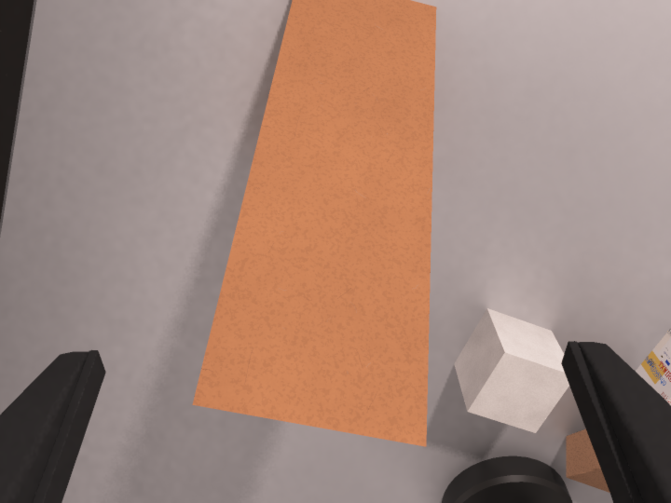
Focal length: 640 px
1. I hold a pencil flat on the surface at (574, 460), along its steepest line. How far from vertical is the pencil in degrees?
0
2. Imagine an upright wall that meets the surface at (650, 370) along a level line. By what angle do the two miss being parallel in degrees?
0
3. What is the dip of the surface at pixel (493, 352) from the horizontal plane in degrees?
90
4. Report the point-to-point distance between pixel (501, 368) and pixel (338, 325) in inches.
7.1
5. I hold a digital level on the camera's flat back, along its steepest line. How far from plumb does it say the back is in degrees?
63
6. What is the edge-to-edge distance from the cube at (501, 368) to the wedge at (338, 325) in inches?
3.9
